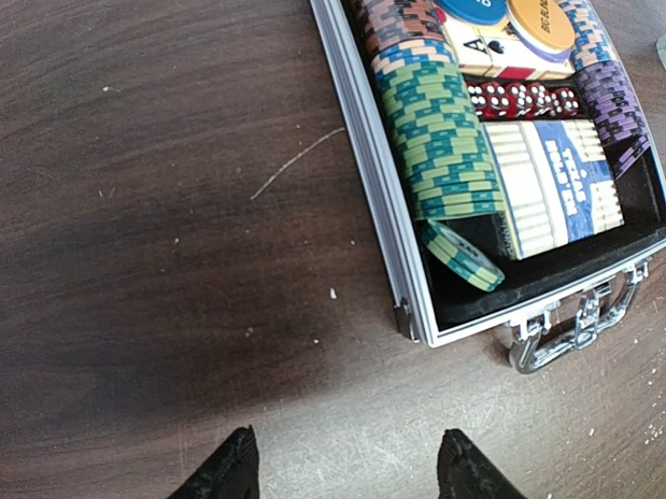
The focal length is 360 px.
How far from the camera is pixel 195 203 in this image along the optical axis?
149 millimetres

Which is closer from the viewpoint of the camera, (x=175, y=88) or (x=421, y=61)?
(x=421, y=61)

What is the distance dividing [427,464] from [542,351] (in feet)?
0.272

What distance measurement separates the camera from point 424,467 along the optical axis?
15.2cm

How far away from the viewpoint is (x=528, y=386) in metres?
0.167

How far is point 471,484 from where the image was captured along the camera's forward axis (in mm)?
63

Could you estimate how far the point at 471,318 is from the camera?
5.10 inches

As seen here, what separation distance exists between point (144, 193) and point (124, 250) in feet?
0.088

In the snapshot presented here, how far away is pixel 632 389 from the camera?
0.183 metres

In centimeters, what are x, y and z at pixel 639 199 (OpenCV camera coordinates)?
(20.0, -3.5, 17.6)

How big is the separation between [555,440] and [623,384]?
7.2 centimetres

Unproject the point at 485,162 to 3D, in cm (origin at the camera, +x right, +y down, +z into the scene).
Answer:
(5.8, -3.3, 12.7)

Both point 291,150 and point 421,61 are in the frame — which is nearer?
point 421,61

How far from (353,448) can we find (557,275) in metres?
0.119

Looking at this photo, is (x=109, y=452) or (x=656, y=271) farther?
(x=656, y=271)

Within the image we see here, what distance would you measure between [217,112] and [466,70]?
0.405 feet

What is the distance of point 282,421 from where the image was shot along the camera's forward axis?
0.474ft

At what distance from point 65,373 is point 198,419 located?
0.224ft

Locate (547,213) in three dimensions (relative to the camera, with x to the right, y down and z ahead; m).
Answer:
(0.101, -0.018, 0.150)

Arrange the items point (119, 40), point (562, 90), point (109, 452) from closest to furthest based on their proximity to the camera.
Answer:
point (109, 452) < point (119, 40) < point (562, 90)

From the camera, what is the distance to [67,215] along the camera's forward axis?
138mm

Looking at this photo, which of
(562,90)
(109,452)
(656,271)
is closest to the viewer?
(109,452)

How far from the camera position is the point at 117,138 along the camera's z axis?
14.6 centimetres
